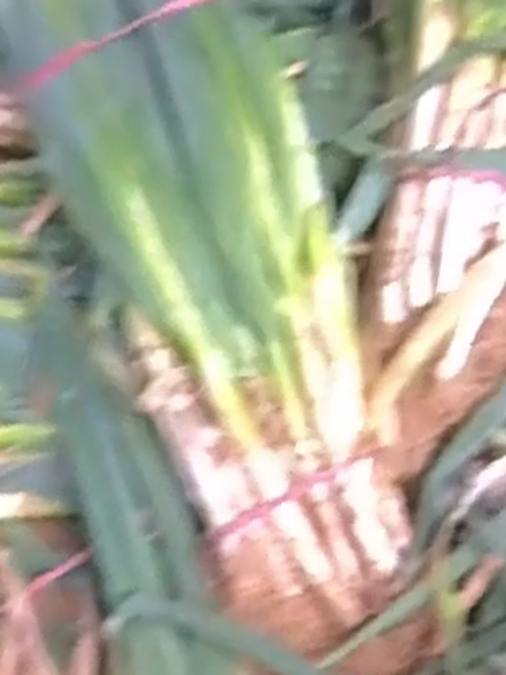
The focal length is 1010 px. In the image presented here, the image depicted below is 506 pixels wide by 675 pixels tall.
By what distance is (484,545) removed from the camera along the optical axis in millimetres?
918

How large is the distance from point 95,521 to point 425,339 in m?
0.363

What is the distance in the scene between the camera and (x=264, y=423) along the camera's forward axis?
3.194ft

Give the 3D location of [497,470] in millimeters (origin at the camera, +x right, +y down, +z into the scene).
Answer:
(234, 128, 954)

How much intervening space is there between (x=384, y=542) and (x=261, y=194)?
35.7 cm

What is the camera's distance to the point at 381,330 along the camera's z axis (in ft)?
3.238

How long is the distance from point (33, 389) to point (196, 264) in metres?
0.234

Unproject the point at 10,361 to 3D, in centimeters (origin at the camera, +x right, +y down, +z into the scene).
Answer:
(-27.8, 2.8, 117.2)

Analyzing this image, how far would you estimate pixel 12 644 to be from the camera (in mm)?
967

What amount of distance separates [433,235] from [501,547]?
0.310 m

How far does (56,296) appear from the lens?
3.510 ft

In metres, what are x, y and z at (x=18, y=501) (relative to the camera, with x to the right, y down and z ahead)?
(-0.243, 0.171, 1.061)

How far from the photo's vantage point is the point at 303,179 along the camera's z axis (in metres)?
0.991

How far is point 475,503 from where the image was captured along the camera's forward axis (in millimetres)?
930

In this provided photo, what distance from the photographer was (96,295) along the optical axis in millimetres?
1045

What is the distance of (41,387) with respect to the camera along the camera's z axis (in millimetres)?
1068

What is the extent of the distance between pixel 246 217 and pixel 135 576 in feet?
1.181

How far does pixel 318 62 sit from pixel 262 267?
309 mm
